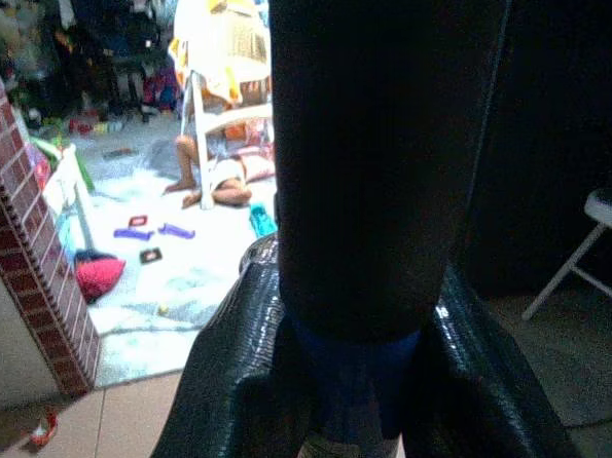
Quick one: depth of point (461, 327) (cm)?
Approximately 6 centimetres

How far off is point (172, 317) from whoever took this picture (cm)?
Approximately 123 centimetres

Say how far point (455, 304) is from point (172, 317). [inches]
Approximately 50 inches

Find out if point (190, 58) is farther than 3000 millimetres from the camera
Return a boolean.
False

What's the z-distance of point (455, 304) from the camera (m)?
Approximately 0.07 metres

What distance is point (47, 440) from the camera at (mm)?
Approximately 909 millimetres

